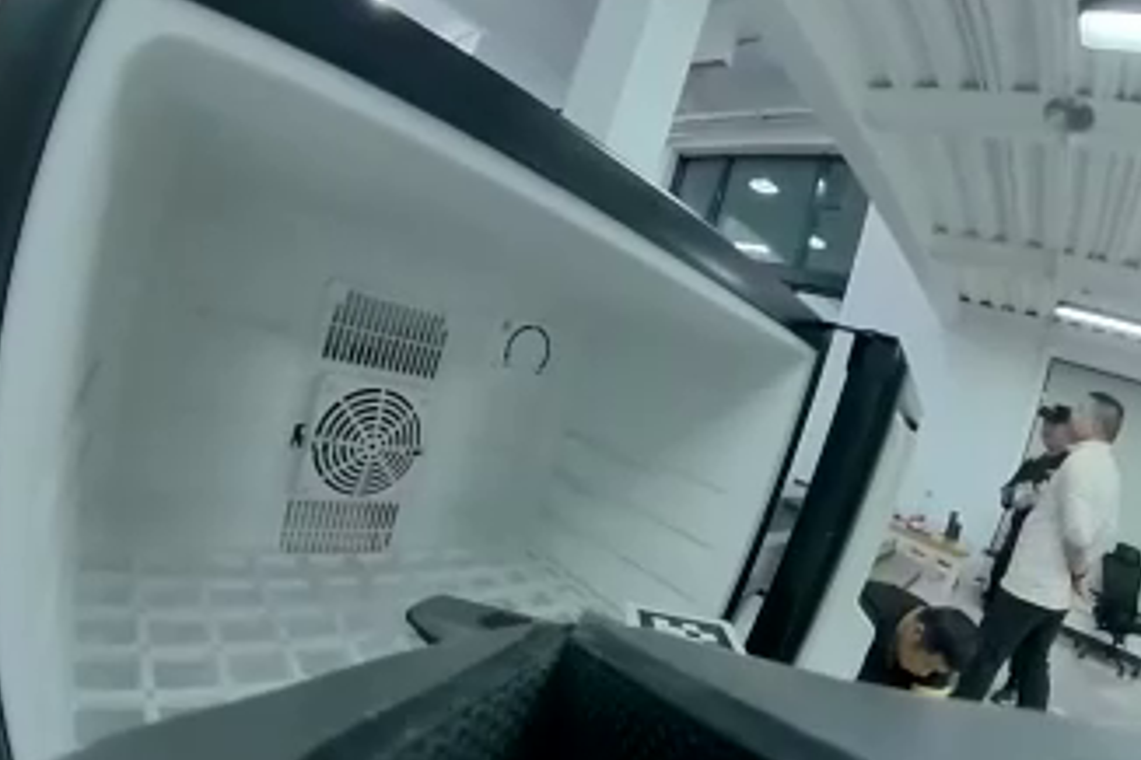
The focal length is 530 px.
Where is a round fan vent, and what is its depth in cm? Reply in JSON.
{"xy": [369, 429], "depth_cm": 36.5}
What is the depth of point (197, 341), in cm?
27.1
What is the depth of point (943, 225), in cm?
362.4
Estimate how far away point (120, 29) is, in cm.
8.0
